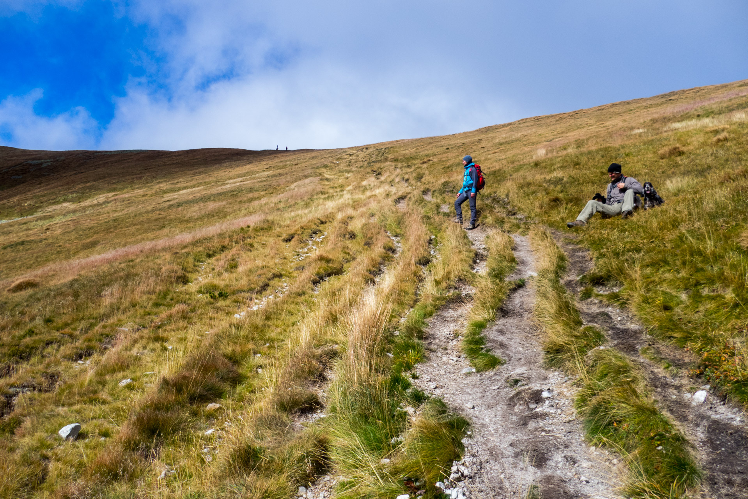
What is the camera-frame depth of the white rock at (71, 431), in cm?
517.6
